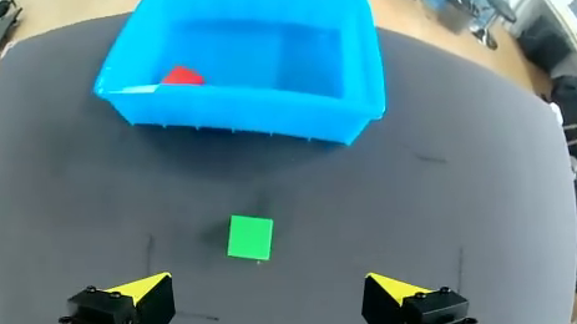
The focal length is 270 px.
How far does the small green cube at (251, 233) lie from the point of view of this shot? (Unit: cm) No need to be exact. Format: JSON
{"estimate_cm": 19}

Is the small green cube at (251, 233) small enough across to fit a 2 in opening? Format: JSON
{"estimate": true}

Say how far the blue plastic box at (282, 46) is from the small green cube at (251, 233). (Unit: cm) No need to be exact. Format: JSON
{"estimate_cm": 20}

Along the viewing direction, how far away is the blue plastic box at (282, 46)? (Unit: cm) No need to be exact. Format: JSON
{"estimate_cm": 26}

